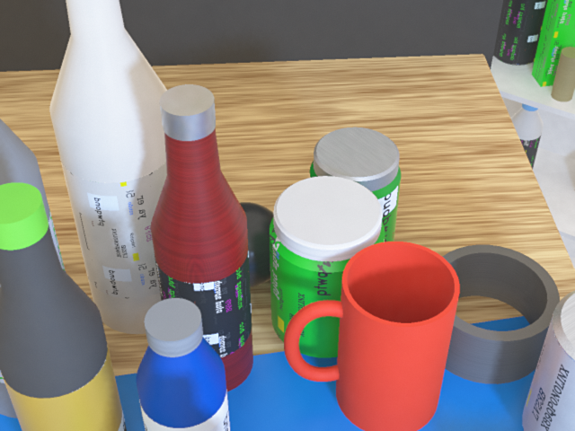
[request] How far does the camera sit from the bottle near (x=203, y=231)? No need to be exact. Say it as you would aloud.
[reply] Fifty-two centimetres
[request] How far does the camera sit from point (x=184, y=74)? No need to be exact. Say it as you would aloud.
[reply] Ninety-two centimetres
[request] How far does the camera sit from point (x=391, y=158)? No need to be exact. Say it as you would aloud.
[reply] Sixty-four centimetres
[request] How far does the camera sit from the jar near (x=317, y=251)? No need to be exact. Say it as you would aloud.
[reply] Fifty-six centimetres
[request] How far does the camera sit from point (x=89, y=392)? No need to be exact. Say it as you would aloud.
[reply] Forty-nine centimetres
